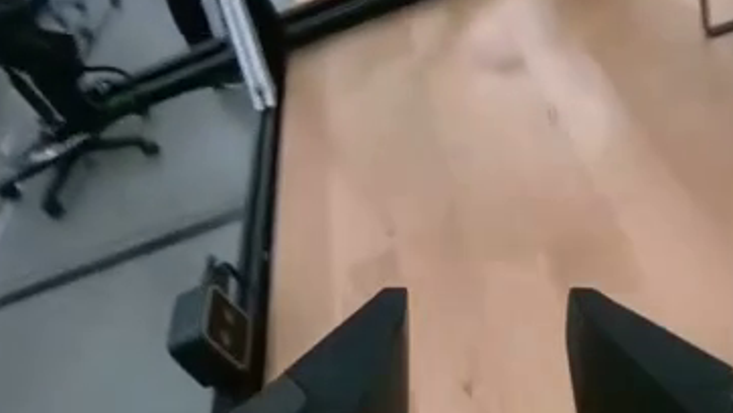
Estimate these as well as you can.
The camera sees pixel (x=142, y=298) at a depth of 204.9 centimeters.
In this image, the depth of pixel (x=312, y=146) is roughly 60.1 centimeters.
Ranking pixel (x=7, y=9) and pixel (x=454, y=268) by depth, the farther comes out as pixel (x=7, y=9).
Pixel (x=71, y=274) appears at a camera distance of 231.6 centimeters.
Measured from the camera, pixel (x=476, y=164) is 48.8 centimeters away.
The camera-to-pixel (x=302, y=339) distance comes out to 43.4 centimeters.
